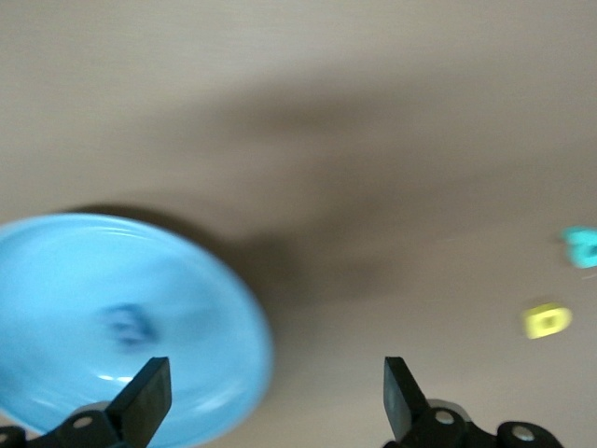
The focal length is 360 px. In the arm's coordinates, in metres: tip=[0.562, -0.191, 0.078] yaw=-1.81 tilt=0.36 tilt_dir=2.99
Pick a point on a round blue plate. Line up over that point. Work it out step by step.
Round blue plate: at (75, 279)
Spot straight below the gripper: (280, 267)
Offset right in the image ≈ -0.133 m
Offset up in the image ≈ 0.000 m
Image right, in the arm's axes = (cos(yaw), sin(yaw)) = (cos(-1.81), sin(-1.81)) = (-0.237, -0.972)
Image up, in the arm's axes = (-sin(yaw), cos(yaw)) = (0.972, -0.237)
Move = offset right × image right + offset up × image up = -0.133 × (-0.237, -0.972) + 0.000 × (0.972, -0.237) = (0.032, 0.129) m
Goal = tip + move = (0.562, -0.191) + (0.032, 0.129) = (0.594, -0.062) m
Length of the move = √(0.032² + 0.129²) = 0.133 m
Lined up before the move (within 0.02 m)? 0.133 ≥ 0.02, so no
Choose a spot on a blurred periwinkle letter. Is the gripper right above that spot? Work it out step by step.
Blurred periwinkle letter: at (127, 326)
Spot straight below the gripper: (280, 267)
Offset right in the image ≈ -0.104 m
Offset up in the image ≈ -0.035 m
Image right, in the arm's axes = (cos(yaw), sin(yaw)) = (cos(-1.81), sin(-1.81)) = (-0.237, -0.972)
Image up, in the arm's axes = (-sin(yaw), cos(yaw)) = (0.972, -0.237)
Move = offset right × image right + offset up × image up = -0.104 × (-0.237, -0.972) + (-0.035) × (0.972, -0.237) = (-0.009, 0.109) m
Goal = tip + move = (0.562, -0.191) + (-0.009, 0.109) = (0.553, -0.082) m
Length of the move = √((-0.009)² + 0.109²) = 0.109 m
Lined up (within 0.02 m)? 0.109 ≥ 0.02, so no
